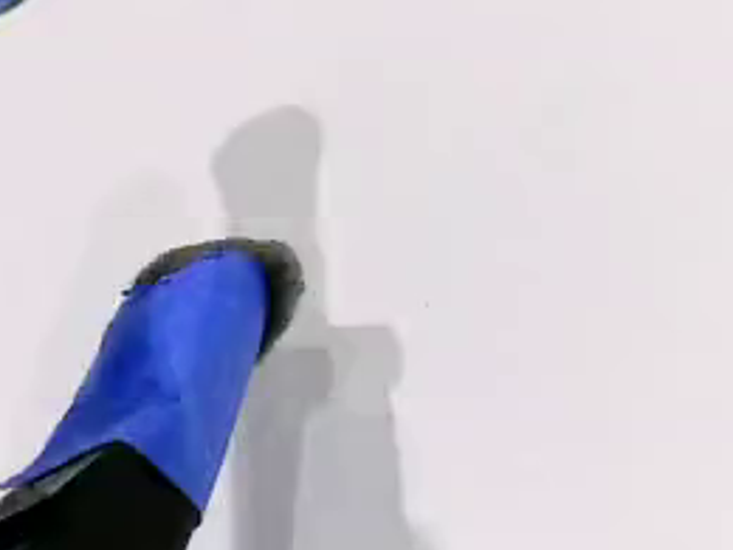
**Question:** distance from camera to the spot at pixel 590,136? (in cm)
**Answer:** It's 12.0 cm away.

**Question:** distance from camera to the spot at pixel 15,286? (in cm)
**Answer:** It's 18.1 cm away.

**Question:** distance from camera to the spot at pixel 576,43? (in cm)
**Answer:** It's 12.2 cm away.

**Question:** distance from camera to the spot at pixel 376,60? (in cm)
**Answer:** It's 13.9 cm away.

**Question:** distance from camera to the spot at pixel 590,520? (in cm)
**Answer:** It's 11.8 cm away.

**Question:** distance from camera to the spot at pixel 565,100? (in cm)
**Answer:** It's 12.3 cm away.

